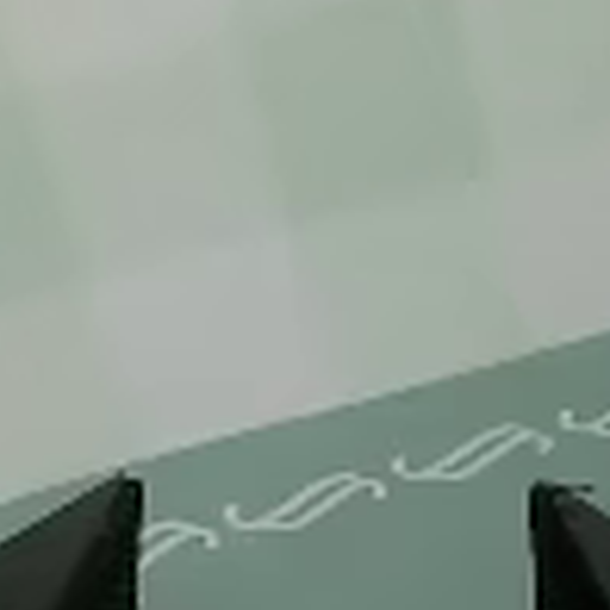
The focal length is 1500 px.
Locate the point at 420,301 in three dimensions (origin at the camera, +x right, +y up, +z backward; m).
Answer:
(0.022, 0.001, -0.287)

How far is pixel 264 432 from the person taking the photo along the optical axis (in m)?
0.29

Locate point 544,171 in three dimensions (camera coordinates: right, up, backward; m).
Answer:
(0.045, 0.025, -0.282)

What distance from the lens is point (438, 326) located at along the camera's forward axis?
0.29 metres

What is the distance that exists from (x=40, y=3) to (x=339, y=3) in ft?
0.17

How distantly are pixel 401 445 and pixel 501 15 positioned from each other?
3.37 inches

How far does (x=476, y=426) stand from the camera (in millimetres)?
296

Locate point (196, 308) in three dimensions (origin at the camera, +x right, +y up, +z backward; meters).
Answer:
(-0.020, -0.001, -0.283)

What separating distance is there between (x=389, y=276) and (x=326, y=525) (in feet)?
0.17

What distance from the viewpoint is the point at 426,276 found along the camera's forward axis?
28.6 cm

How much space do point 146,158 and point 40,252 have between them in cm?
2.6

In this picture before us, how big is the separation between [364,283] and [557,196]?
0.04 metres

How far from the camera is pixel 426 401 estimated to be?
0.962 ft

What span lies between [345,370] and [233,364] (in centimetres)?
2.2

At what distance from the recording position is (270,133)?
0.28 m

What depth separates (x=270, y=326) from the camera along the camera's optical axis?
0.937 feet

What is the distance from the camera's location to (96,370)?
285 mm

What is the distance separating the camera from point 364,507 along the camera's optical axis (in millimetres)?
299
